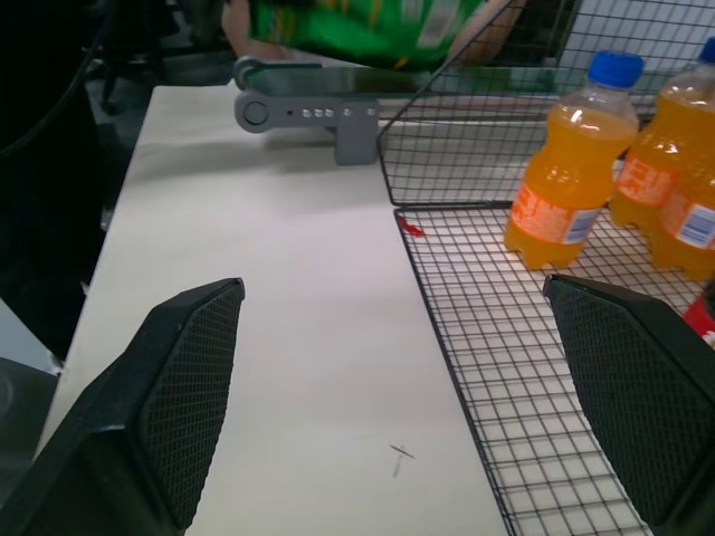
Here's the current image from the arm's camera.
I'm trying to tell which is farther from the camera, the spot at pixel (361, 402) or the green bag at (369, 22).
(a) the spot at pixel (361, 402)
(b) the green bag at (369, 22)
b
